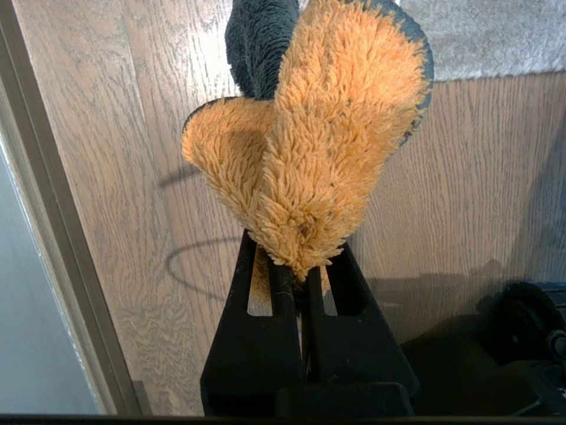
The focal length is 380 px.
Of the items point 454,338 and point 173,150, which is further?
point 454,338

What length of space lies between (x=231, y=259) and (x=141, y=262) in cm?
12.4

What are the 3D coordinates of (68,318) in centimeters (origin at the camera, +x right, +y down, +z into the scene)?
(-27.0, 13.4, 46.1)

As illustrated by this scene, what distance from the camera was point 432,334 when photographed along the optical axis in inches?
23.01

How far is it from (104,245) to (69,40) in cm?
25.4

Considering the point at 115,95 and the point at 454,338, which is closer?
the point at 115,95

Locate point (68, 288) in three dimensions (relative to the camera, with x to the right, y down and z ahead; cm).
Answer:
(-26.9, 9.6, 45.7)

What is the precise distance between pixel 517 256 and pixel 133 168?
1.697ft

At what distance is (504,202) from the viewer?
50.4 centimetres

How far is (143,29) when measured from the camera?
40.5 cm

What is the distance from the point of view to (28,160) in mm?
396

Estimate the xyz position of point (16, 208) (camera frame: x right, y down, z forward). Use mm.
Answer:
(-287, -4, 391)

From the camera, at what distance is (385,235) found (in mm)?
518

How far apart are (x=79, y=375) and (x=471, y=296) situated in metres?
0.550

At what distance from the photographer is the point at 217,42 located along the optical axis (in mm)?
417

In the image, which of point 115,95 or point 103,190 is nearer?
point 115,95

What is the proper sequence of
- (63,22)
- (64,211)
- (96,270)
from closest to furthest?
(63,22)
(64,211)
(96,270)

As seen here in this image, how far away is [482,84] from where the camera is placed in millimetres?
446

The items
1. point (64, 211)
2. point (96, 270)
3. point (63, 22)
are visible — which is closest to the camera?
point (63, 22)

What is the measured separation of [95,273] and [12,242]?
0.480ft

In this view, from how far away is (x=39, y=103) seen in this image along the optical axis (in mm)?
419

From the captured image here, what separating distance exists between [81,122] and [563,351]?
1.846ft

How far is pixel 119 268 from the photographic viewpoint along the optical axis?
1.701ft
